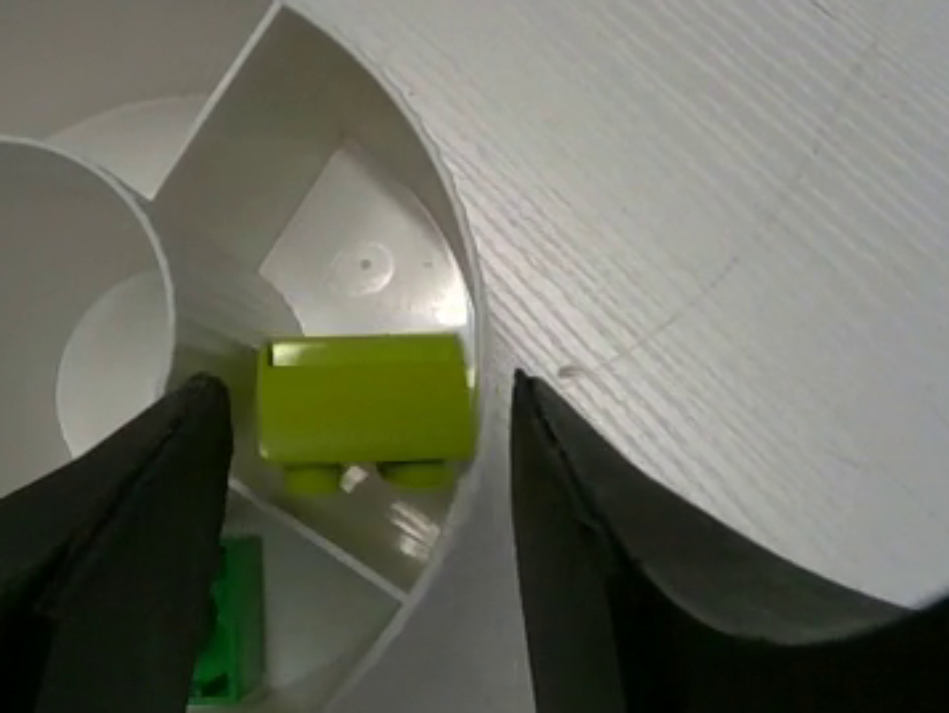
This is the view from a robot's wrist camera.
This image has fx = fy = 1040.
In a list sorted by decreasing x-coordinate, would an object exactly at the image centre come after or before the dark-green brick near (242, 621)?
Before
If the dark-green brick near (242, 621) were pushed sideways toward the image's nearest edge, would it go right or left?
Left
